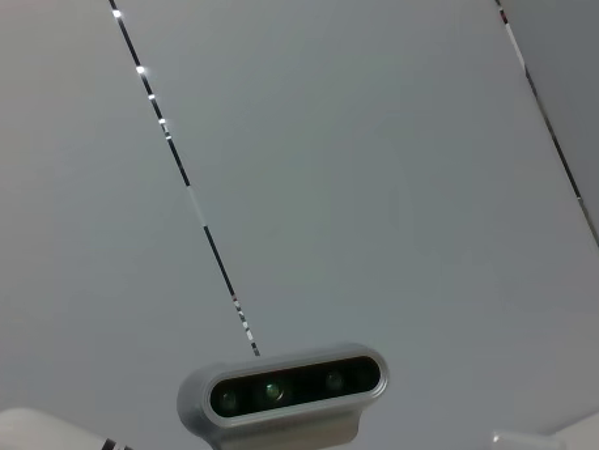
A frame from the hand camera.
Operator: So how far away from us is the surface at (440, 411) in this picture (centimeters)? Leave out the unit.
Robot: 86.9
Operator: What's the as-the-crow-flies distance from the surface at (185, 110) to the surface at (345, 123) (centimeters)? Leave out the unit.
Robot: 17.4
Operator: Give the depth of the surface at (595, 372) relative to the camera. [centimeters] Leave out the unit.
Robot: 88.8
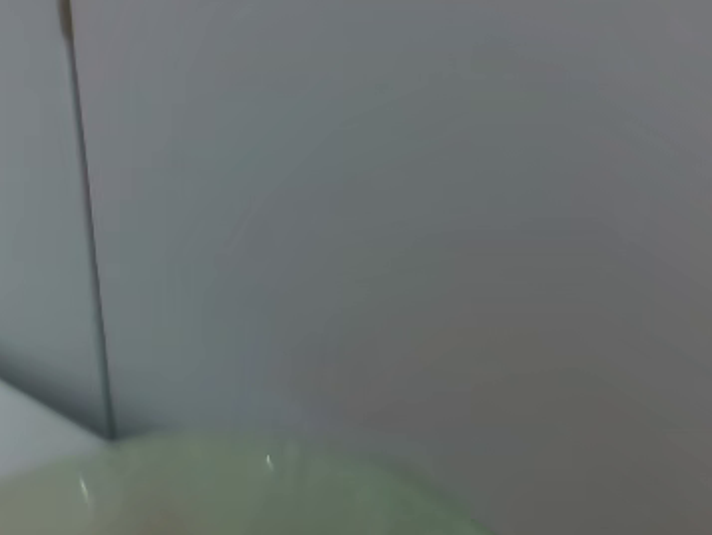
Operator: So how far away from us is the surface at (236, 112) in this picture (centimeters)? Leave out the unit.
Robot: 39.0
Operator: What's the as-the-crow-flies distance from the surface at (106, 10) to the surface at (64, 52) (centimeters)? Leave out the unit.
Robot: 3.0
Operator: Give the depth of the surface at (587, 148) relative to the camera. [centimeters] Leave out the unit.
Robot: 32.1
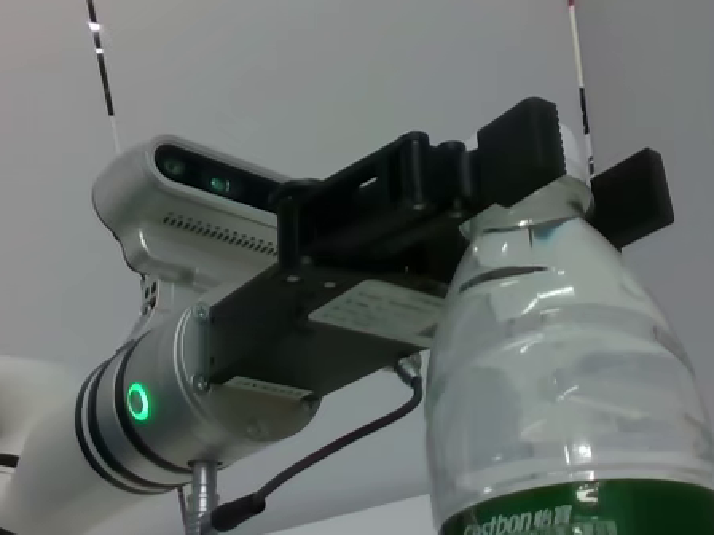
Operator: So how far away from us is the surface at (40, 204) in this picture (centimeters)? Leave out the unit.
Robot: 75.0
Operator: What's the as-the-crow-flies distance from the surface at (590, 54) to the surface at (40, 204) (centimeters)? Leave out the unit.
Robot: 47.4
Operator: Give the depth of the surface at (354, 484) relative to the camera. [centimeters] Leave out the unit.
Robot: 83.3
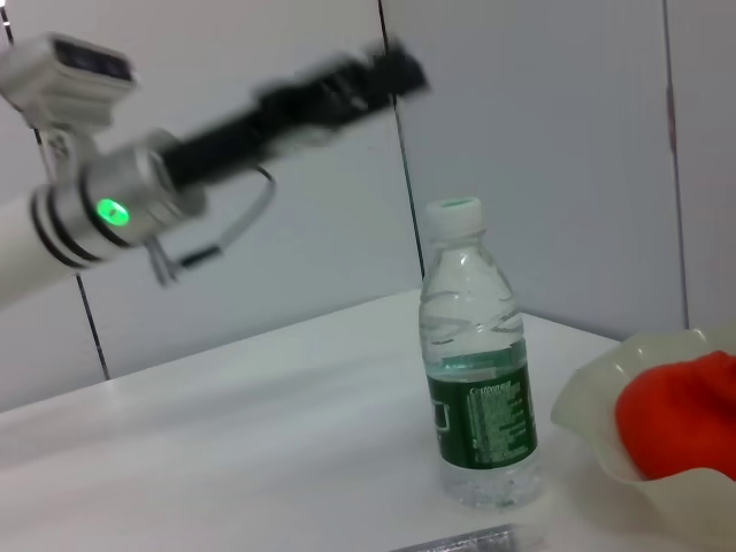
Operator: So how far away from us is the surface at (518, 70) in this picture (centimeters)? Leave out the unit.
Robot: 65.6
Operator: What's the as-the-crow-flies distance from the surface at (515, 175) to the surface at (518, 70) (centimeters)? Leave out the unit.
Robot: 10.1
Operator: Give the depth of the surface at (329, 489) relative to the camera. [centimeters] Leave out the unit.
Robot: 45.5
